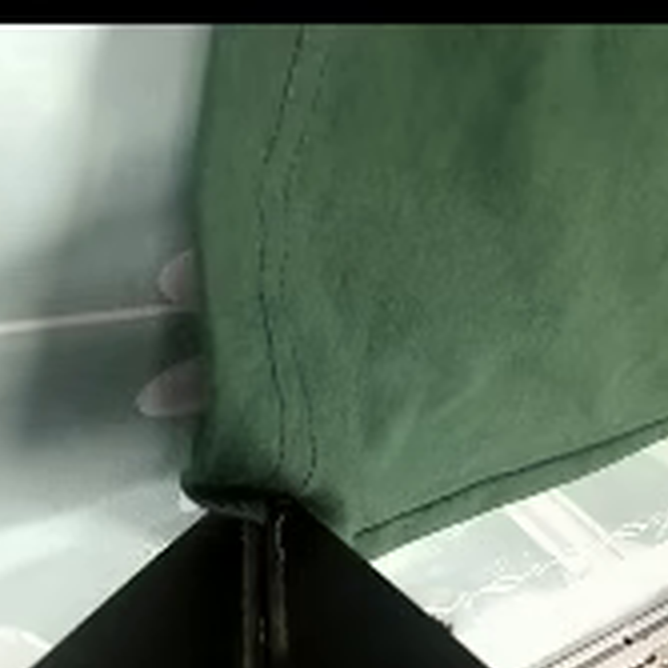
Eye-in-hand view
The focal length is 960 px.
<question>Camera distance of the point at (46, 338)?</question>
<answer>0.131 meters</answer>
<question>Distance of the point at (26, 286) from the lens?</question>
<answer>0.125 meters</answer>
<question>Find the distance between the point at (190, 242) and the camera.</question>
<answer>0.137 meters</answer>
